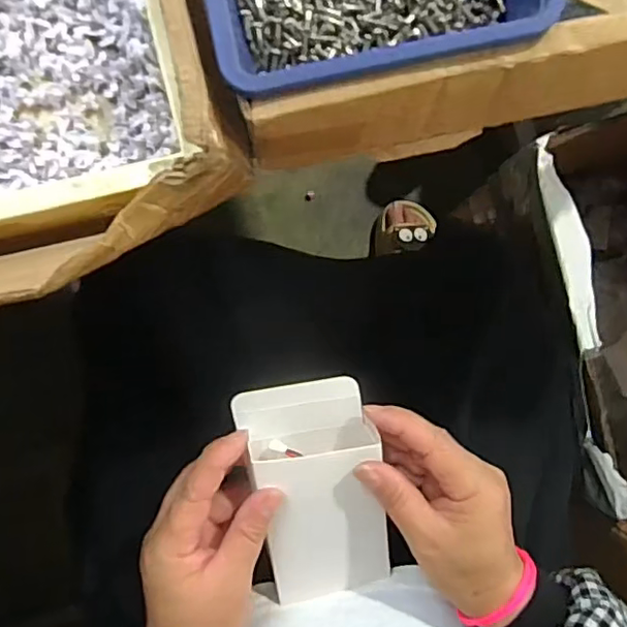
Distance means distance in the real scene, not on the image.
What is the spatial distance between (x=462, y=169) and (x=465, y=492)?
0.783m

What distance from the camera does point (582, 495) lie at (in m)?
0.714

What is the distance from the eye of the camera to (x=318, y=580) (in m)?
0.359

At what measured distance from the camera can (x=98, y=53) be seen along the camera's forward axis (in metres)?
0.264

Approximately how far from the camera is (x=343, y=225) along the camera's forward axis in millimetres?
1044

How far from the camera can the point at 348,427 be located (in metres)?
0.334

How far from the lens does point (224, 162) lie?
23.6cm

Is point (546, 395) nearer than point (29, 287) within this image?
No

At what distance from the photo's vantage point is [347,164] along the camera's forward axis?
3.360 feet

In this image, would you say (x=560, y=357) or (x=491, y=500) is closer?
(x=491, y=500)

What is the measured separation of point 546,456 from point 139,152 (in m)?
0.393

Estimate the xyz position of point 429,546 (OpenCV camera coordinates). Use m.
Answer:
(0.062, 0.124, 0.308)

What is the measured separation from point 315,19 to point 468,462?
221mm

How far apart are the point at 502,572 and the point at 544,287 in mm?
434

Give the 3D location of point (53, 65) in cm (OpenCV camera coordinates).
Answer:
(-10.8, -10.2, 26.3)

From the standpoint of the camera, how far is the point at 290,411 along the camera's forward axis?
1.067 ft

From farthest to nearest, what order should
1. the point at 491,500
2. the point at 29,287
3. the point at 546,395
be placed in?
the point at 546,395, the point at 491,500, the point at 29,287

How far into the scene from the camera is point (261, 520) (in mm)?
314

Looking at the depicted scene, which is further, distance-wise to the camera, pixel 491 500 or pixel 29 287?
pixel 491 500

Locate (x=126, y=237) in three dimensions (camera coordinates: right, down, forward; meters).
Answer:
(-0.073, -0.029, 0.242)

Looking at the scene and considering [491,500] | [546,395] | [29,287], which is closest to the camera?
[29,287]

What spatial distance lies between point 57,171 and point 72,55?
49 millimetres

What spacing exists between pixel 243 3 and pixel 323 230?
80.9 cm
